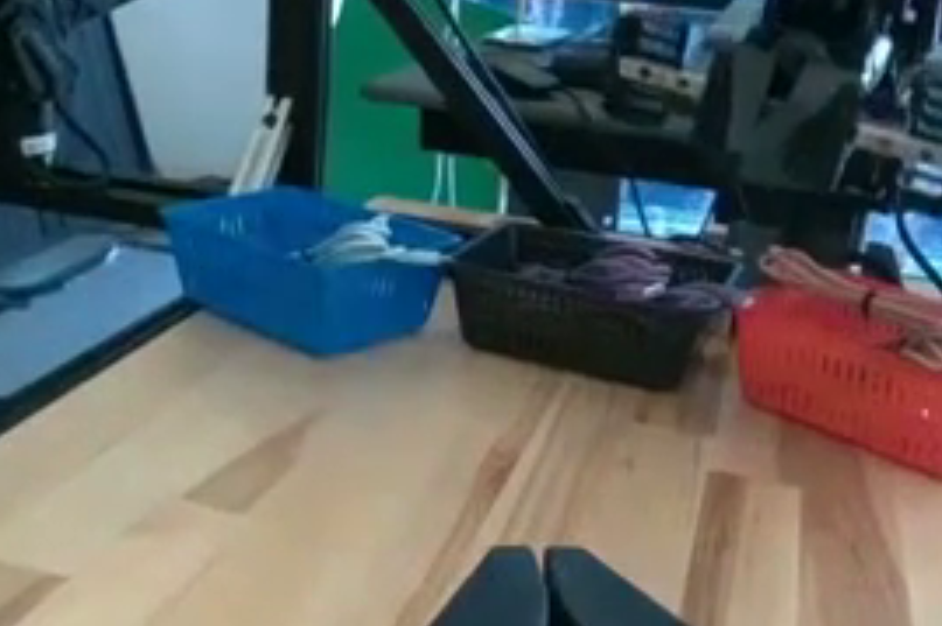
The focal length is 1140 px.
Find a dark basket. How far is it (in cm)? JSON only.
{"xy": [544, 323], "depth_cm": 64.4}
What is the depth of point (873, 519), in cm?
52.2
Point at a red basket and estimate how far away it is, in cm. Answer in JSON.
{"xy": [831, 379], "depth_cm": 58.4}
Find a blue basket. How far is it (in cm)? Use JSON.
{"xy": [327, 309], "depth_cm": 62.7}
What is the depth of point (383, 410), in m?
0.588
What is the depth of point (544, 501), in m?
0.512
